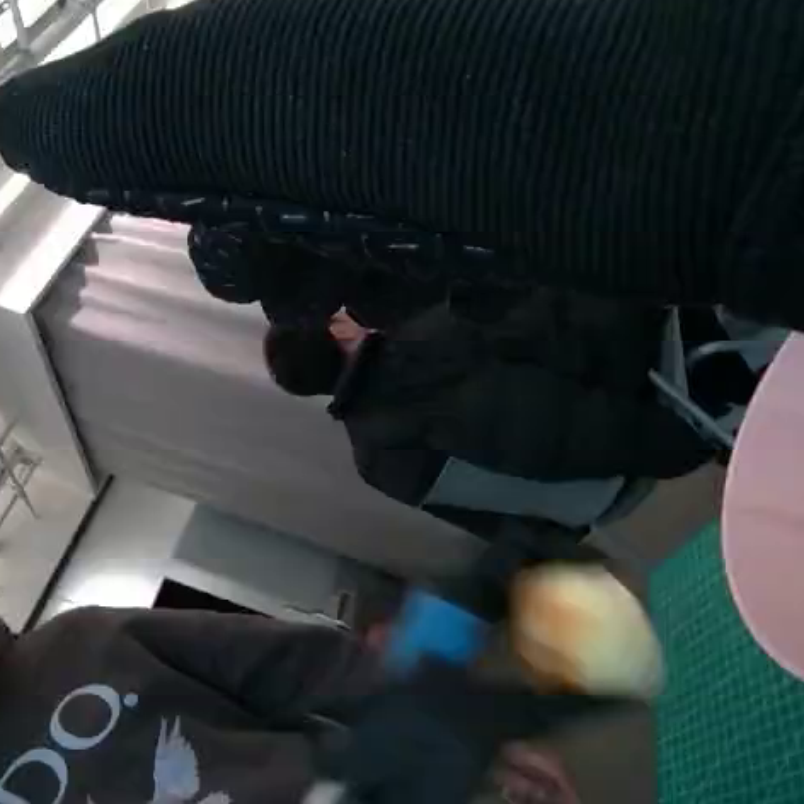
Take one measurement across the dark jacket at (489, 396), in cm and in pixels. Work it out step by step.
Actual size ≈ 60.1 cm
Opposite edges: (331, 413), (646, 380)
Apparent size = sqrt((646 - 331)^2 + (413 - 380)^2) = 317 px
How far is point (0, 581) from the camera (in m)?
4.42
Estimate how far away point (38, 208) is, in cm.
328.4
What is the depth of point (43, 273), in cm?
312.0
